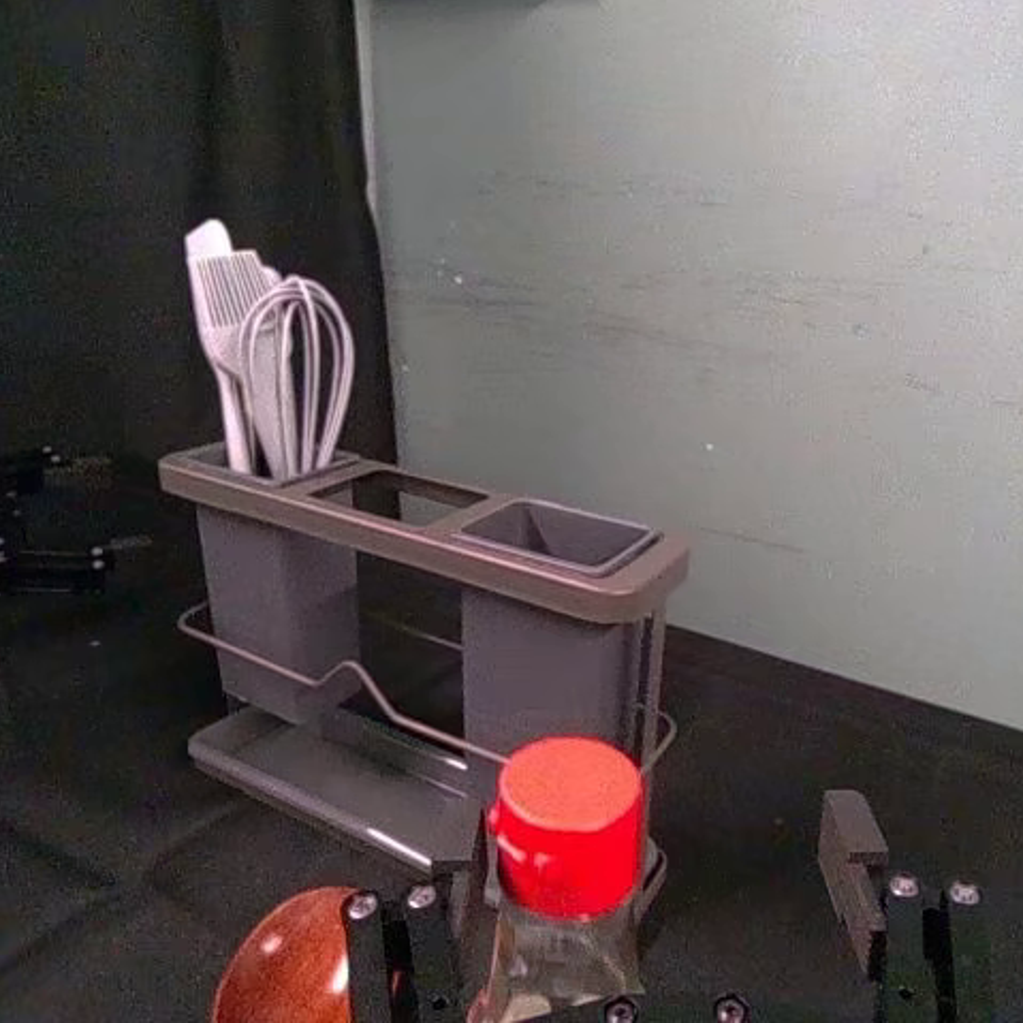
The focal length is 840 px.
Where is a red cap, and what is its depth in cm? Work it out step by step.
Location: (567, 810)
Endpoints: (565, 737), (565, 917)
Size in pixels = 917 - 737 = 180 px
Physical size ≈ 3.5 cm
Distance from the camera = focal length × physical size / size in pixels = 840 × 3.5 / 180 = 16.3 cm
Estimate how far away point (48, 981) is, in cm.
31.4
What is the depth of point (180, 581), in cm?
59.8
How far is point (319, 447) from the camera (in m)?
0.373
